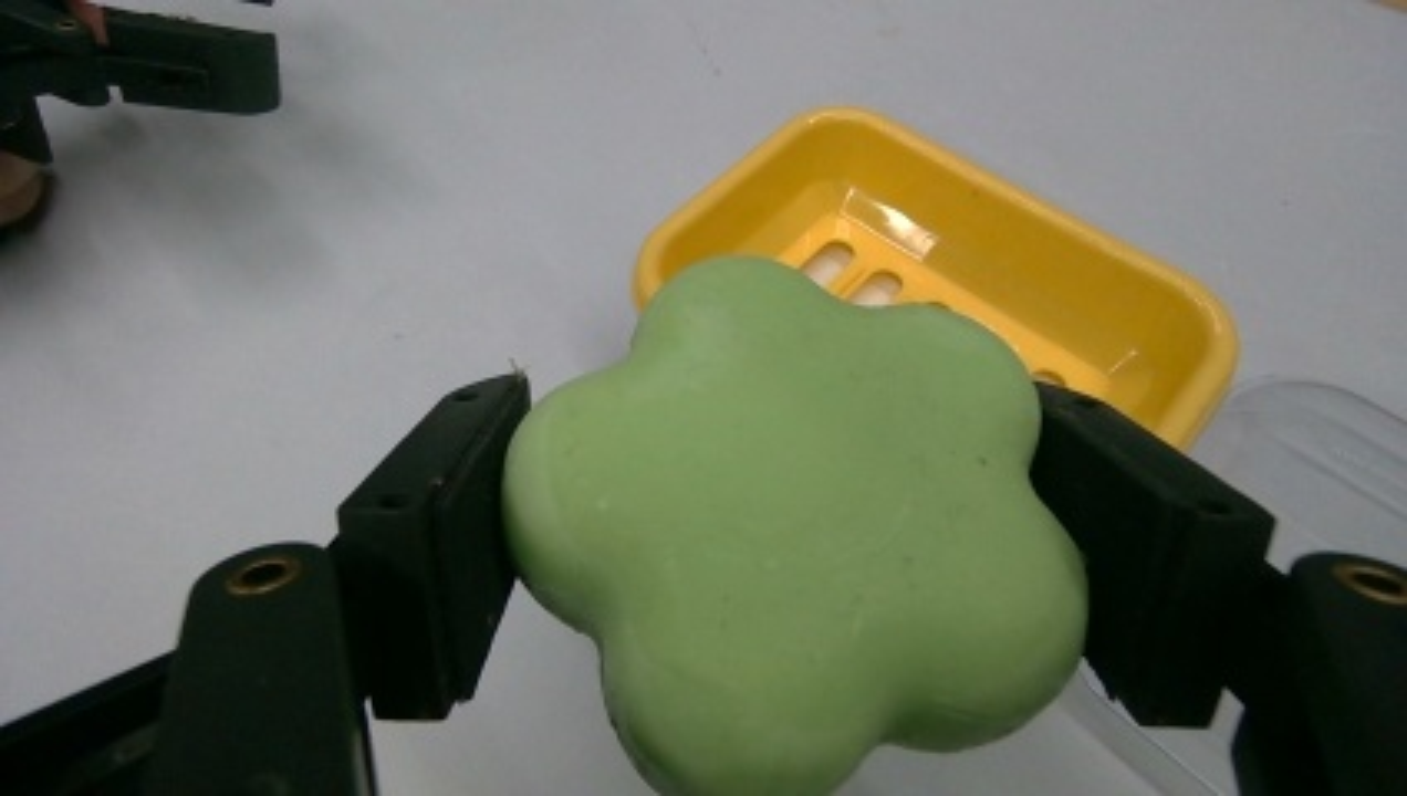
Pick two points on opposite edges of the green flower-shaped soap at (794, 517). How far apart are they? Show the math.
True span: about 5.6 cm
Opposite edges: (538, 599), (1034, 441)
Span in pixels = sqrt((1034 - 538)^2 + (599 - 441)^2) = 521 px
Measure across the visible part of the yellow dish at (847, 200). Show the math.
True span: about 13.2 cm
Opposite edges: (701, 193), (1236, 335)
Span in pixels = sqrt((1236 - 701)^2 + (335 - 193)^2) = 554 px
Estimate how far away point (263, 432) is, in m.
0.21
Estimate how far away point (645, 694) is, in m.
0.06
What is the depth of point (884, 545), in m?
0.07
